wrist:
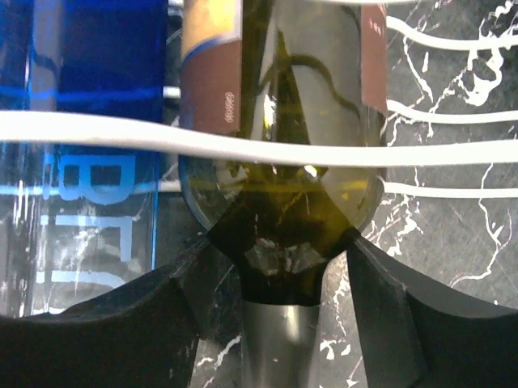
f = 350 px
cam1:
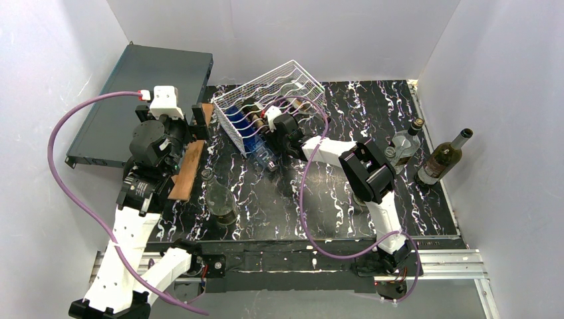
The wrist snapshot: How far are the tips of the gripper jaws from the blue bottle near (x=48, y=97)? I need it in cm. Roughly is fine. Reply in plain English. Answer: Close to 11 centimetres.
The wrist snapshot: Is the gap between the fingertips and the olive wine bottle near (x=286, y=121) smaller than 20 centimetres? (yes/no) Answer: yes
